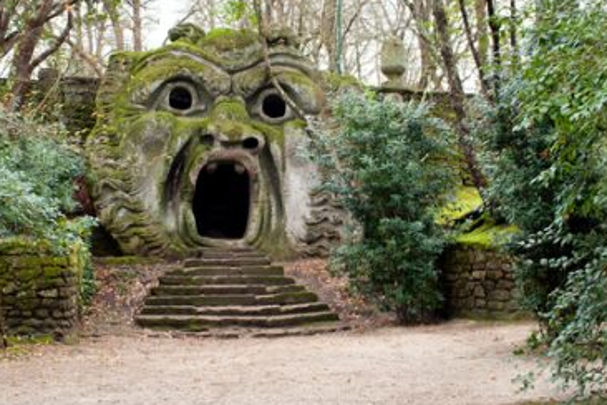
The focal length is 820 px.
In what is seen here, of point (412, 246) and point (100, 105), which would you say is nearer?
point (412, 246)

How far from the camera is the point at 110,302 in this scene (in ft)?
41.5

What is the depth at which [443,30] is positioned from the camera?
472 inches

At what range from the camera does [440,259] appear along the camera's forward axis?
495 inches

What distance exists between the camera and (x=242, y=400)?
654 cm

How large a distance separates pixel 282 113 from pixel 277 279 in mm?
3830

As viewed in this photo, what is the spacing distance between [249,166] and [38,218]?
547cm

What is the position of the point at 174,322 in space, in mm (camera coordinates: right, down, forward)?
(-1871, 1749, 11949)

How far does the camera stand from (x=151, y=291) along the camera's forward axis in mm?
12970

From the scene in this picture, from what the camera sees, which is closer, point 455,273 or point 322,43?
point 455,273

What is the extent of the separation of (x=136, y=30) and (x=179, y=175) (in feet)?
28.3

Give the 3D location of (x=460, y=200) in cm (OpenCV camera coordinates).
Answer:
(283, -4, 1497)

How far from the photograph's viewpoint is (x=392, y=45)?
19011 mm

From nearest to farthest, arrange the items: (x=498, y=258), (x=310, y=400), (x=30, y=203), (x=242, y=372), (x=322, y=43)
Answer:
(x=310, y=400) → (x=242, y=372) → (x=30, y=203) → (x=498, y=258) → (x=322, y=43)

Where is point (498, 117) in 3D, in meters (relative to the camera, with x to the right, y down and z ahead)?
(2.11, -0.92, 8.98)

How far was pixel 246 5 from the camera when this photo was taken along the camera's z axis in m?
22.3

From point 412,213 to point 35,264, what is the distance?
525cm

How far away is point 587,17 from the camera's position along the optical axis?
4.80 m

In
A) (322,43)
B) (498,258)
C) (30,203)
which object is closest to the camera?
(30,203)

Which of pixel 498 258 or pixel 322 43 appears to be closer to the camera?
pixel 498 258

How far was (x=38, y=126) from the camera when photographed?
500 inches

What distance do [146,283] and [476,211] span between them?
554 cm

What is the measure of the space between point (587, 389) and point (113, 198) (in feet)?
32.6
